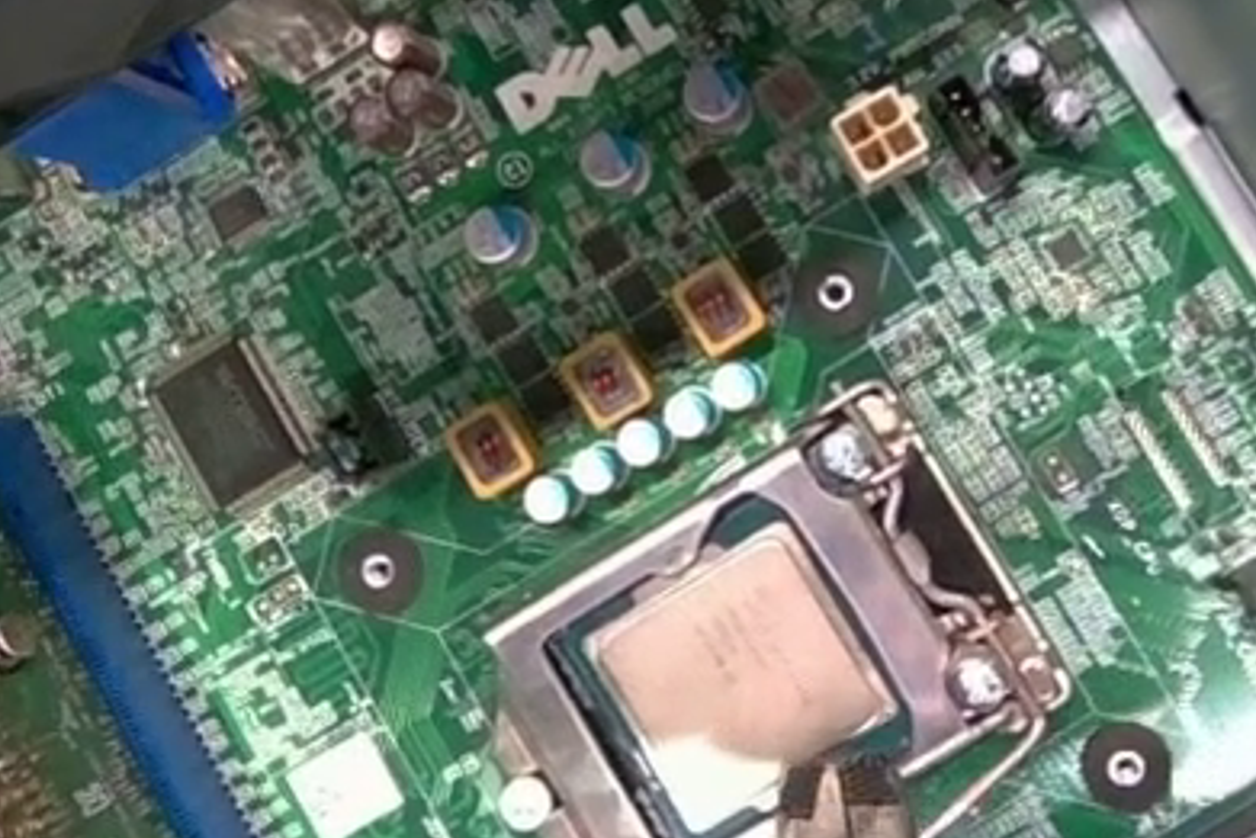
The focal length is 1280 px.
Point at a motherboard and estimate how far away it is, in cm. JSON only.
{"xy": [692, 361], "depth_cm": 17.4}
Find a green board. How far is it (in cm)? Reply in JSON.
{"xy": [1087, 354], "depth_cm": 17.3}
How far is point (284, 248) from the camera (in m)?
0.181
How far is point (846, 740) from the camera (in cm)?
16.8
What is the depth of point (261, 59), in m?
0.172
